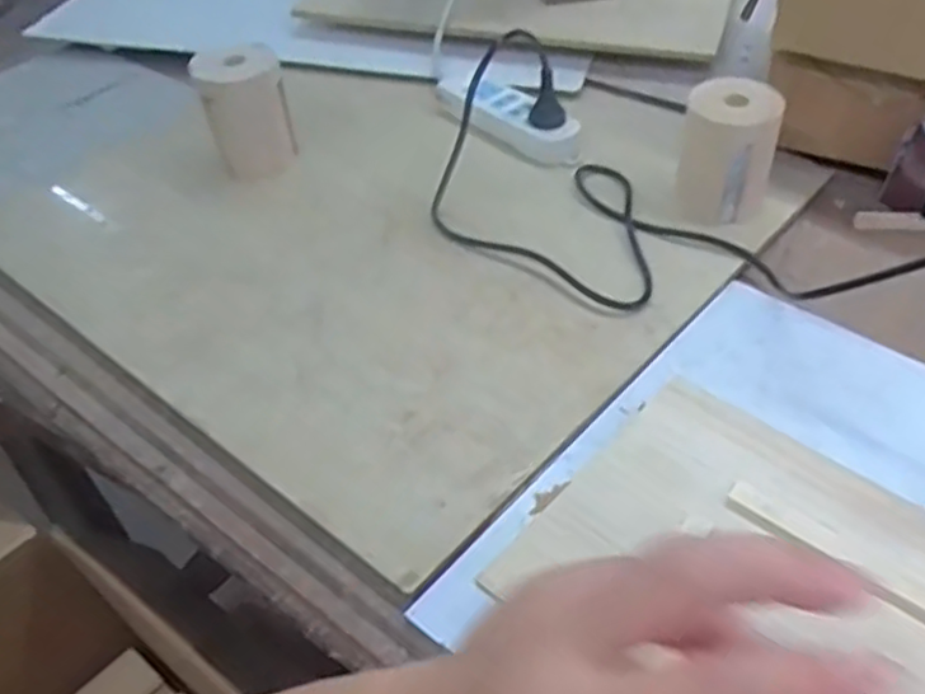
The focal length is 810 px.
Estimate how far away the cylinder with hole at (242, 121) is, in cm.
77.6
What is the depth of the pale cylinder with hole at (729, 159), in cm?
71.8
